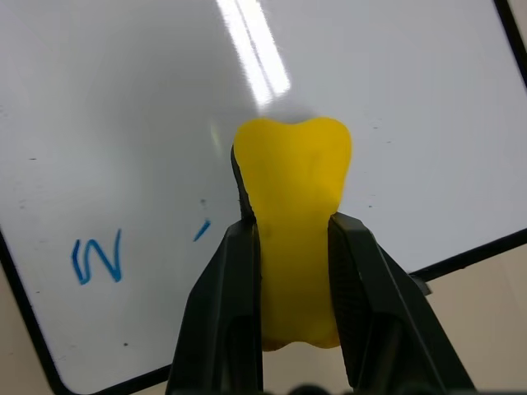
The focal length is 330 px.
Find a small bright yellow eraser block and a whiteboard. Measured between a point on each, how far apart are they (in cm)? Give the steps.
Small bright yellow eraser block: at (293, 164), depth ≈ 9.1 cm
Whiteboard: at (127, 95), depth ≈ 12.8 cm
Gap in the image plane ≈ 6.9 cm
Depth gap = 12.8 - 9.1 = 3.7 cm
Total distance = √(gap in the image plane² + depth gap²) = √(6.9² + 3.7²) = 7.8 cm
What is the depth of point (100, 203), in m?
0.13
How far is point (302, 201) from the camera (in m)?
0.09
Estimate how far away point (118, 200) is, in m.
0.13
